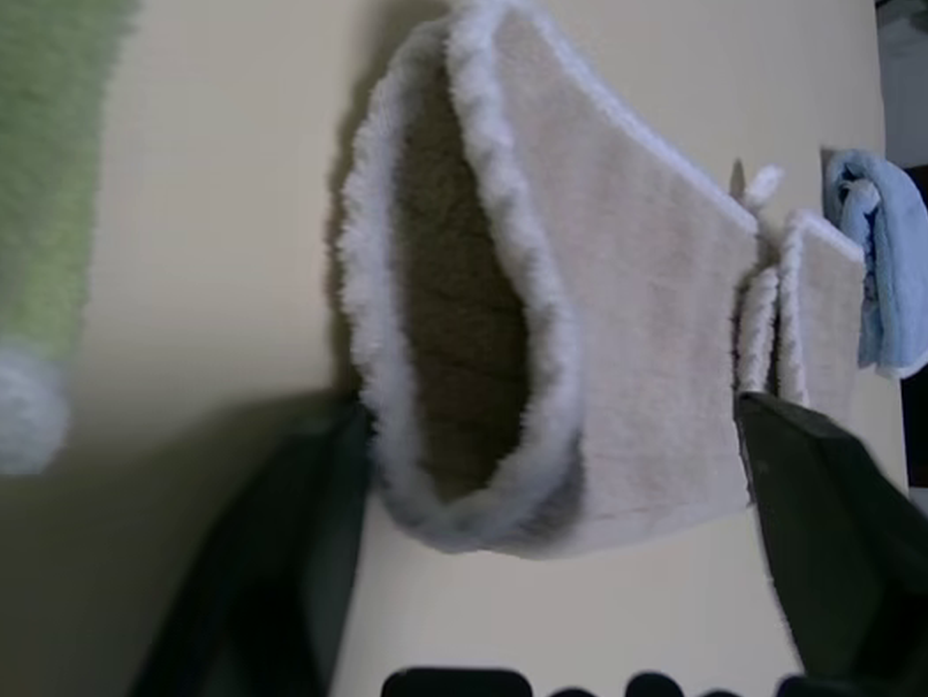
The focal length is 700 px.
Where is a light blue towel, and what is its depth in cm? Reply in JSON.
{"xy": [870, 199], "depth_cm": 43.5}
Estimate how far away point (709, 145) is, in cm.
27.5
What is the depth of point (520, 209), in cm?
11.6
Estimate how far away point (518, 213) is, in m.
0.116
